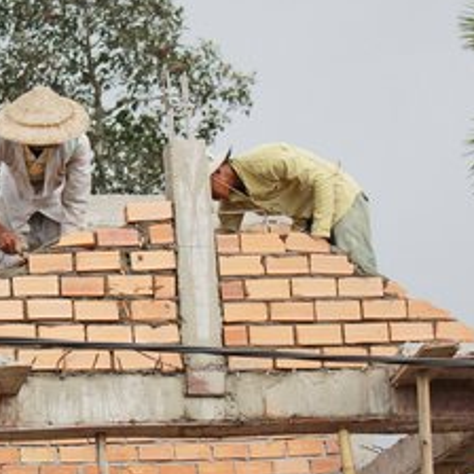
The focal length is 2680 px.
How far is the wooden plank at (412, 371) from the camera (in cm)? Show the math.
Opposite edges: (393, 385), (457, 342)
Physical span ≈ 32.2 cm
Apparent span = √((457 − 393)² + (385 − 342)²) = 77 px
Distance from the camera = focal length × physical span / apparent span = 2680 × 32.2 / 77 = 1120.7 cm
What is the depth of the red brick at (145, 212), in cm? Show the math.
Opposite edges: (124, 213), (172, 209)
Physical span ≈ 21.3 cm
Apparent span = √((172 − 124)² + (213 − 209)²) = 48 px
Distance from the camera = focal length × physical span / apparent span = 2680 × 21.3 / 48 = 1189.2 cm
